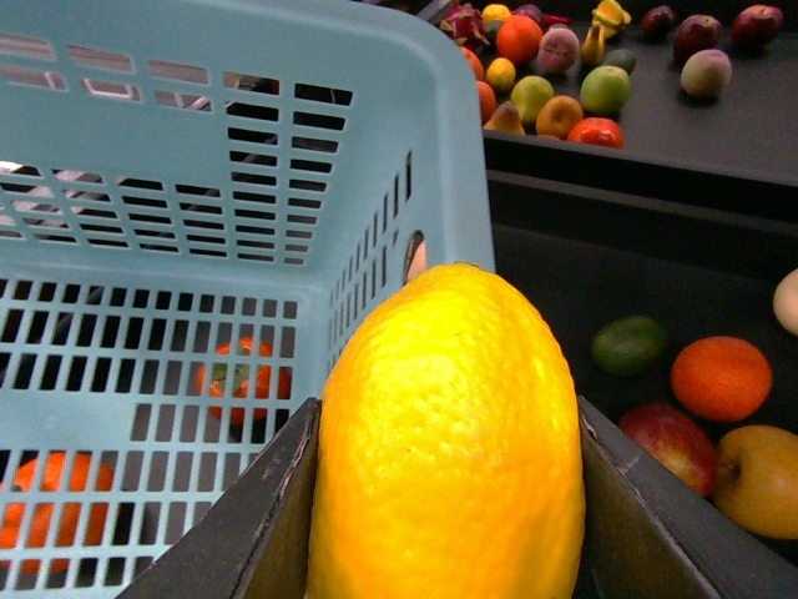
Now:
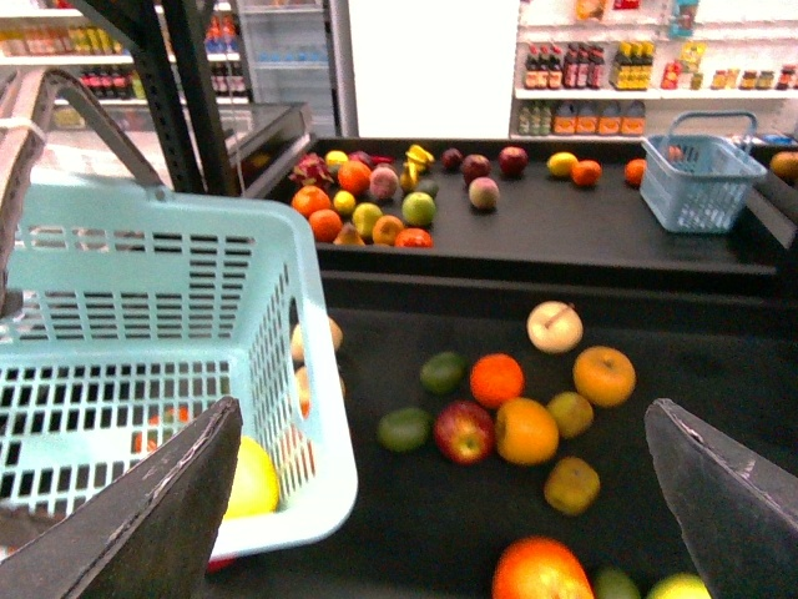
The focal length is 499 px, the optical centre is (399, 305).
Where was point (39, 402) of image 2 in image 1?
[4, 337]
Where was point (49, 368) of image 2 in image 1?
[26, 283]
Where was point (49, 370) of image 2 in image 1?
[26, 285]
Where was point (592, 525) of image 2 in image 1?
out of view
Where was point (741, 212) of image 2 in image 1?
out of view
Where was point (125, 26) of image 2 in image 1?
out of view
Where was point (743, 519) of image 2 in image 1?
on the gripper
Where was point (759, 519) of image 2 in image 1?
on the gripper
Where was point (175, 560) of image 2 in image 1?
on the gripper
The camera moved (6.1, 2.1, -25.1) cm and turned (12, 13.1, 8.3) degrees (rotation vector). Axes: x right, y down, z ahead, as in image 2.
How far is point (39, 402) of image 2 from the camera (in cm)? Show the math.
Match in image 1: (4, 337)
Lens distortion: small
With the camera's turn undone = (4, 337) rotated by (-12, -13.1, -8.3) degrees = (-240, 556)
Disparity in x = -240 - 39 = -279 px
Pixels from centre = -240 - 399 = -639 px
Depth = (focal length * move right - pixels from centre * move ahead) / disparity = (499 * 6.1 - (-639) * (-25.1)) / (-279) = (3043.9 - 16038.9) / (-279) = -12995 / (-279) = 46.6 cm
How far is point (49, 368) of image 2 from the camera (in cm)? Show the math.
Match in image 1: (26, 283)
Lens distortion: small
With the camera's turn undone = (26, 283) rotated by (-12, -13.1, -8.3) degrees = (-199, 476)
Disparity in x = -199 - 49 = -248 px
Pixels from centre = -199 - 399 = -598 px
Depth = (focal length * move right - pixels from centre * move ahead) / disparity = (499 * 6.1 - (-598) * (-25.1)) / (-248) = (3043.9 - 15009.8) / (-248) = -11965.9 / (-248) = 48.2 cm
